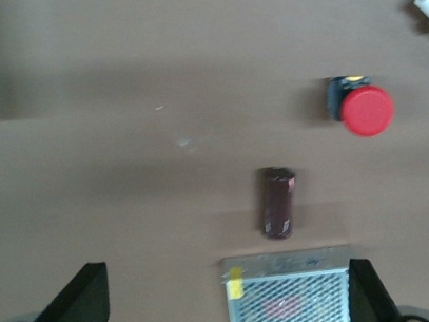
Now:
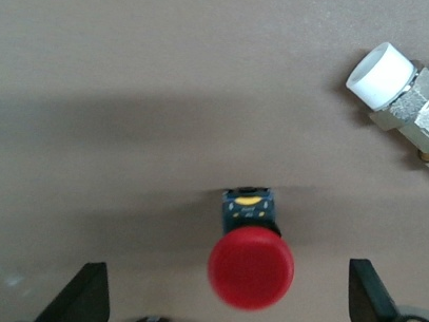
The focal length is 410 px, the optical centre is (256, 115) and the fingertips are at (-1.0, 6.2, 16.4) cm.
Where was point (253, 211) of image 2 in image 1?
[358, 84]
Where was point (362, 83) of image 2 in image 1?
[427, 1]
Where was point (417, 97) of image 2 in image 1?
out of view
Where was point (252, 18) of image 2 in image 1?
out of view
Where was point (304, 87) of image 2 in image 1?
[383, 7]
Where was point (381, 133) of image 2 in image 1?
out of view
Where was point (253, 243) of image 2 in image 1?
[367, 94]
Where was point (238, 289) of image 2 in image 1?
[361, 122]
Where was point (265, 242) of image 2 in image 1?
[374, 93]
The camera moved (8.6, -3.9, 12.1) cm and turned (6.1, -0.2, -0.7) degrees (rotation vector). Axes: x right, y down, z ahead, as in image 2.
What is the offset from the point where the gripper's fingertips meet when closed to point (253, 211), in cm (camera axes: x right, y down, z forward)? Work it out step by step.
In image 1: (358, 84)
Lens distortion: small
Without the rotation = (358, 84) rotated by (-6.1, 0.2, 0.7) degrees = (359, 129)
Disparity in x = 359 - 253 = 106 px
Pixels from centre = 359 - 256 = 103 px
Depth = (focal length * move right - pixels from centre * move ahead) / disparity = (410 * 8.6 - 103 * 12.1) / 106 = (3526 - 1246.3) / 106 = 2279.7 / 106 = 21.5 cm
Right of the camera = (x - centre x) * depth / focal length = (253 - 256) * 21.5 / 410 = -0.2 cm
Down from the camera = (y - centre y) * depth / focal length = (211 - 115) * 21.5 / 410 = 5.0 cm
From the fingertips = (right, down, depth) - fingertips = (-0.2, 5.0, 21.5) - (-1.0, 6.2, 16.4) = (0.8, -1.2, 5.1) cm
Would the fingertips close on that exact spot? no
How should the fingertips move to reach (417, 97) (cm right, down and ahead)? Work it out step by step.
In image 1: out of view, so can't triangulate
Depth ~ 21.4 cm
Right of the camera = (x - centre x) * depth / focal length = (417 - 256) * 21.4 / 410 = 8.4 cm
Down from the camera = (y - centre y) * depth / focal length = (97 - 115) * 21.4 / 410 = -0.9 cm
From the fingertips = (right, down, depth) - fingertips = (8.4, -0.9, 21.4) - (-1.0, 6.2, 16.4) = (9.4, -7.1, 5.0) cm
Would the fingertips close on that exact spot? no
